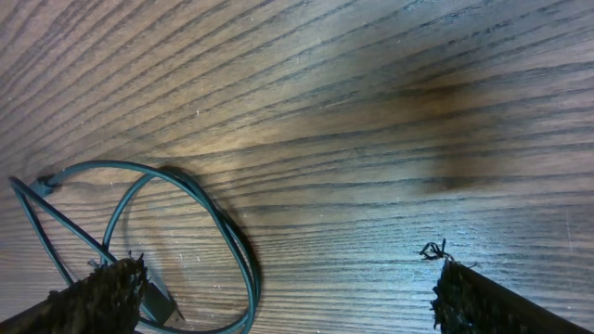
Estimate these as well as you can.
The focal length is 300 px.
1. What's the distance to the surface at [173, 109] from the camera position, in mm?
148
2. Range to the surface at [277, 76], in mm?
125
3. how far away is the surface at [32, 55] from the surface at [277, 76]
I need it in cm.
15.0
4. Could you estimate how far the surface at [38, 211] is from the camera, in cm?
21.8
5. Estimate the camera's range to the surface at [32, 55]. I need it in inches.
6.6
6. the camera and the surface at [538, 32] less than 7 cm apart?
No.
